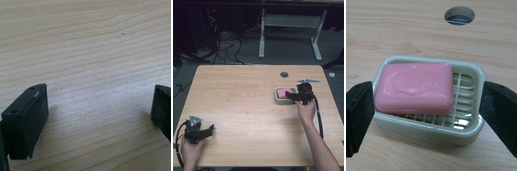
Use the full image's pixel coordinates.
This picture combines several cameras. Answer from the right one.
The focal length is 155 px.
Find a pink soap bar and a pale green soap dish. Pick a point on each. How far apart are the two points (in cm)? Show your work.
Pink soap bar: pixel (415, 87), depth ≈ 15.2 cm
Pale green soap dish: pixel (473, 75), depth ≈ 17.1 cm
Gap across the image ≈ 6.5 cm
Depth gap = 17.1 - 15.2 = 1.9 cm
Distance = sqrt(gap across the image^2 + depth gap^2) = sqrt(6.5^2 + 1.9^2) = 6.8 cm
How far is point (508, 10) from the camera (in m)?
0.25
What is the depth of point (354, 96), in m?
0.08
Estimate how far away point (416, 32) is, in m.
0.26
